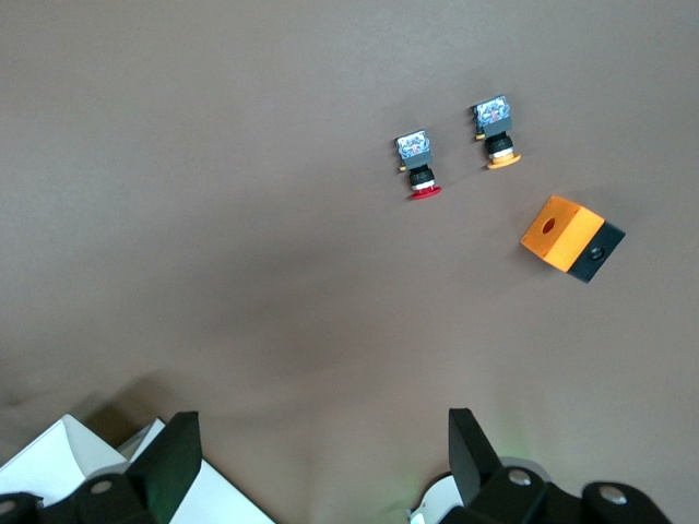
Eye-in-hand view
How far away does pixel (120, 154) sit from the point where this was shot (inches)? around 20.3in
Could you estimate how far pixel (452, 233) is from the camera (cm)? around 54.9cm
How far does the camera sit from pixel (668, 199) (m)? around 0.534m
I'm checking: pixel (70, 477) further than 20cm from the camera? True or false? true
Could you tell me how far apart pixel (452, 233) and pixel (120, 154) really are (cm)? around 42.7cm
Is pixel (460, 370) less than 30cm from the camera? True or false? false
